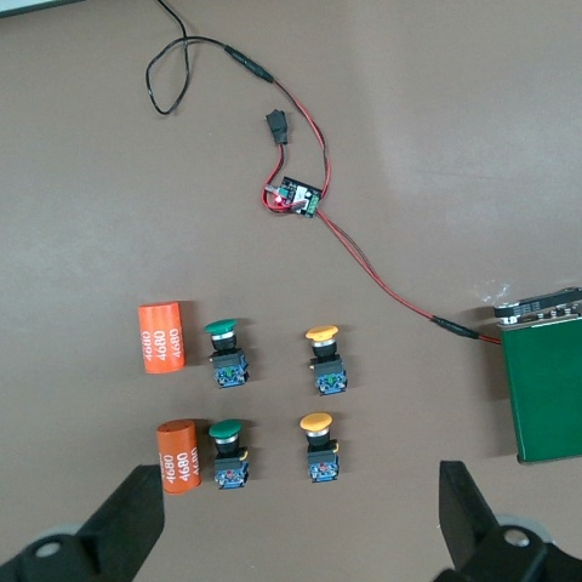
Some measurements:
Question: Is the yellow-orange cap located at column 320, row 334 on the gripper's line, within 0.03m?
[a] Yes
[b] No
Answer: a

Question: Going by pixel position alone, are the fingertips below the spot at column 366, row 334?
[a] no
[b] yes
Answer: b

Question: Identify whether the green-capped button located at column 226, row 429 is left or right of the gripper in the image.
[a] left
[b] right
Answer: a

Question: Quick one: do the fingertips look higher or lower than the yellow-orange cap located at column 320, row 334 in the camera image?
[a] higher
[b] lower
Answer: b

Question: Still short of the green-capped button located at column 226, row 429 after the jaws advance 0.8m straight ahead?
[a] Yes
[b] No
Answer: b

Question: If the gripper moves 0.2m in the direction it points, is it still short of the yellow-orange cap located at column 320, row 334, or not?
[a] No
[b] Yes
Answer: b

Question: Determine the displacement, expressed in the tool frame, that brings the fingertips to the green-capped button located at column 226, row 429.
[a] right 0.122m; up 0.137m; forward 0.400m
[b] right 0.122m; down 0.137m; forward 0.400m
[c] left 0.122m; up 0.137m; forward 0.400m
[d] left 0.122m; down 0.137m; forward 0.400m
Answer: d

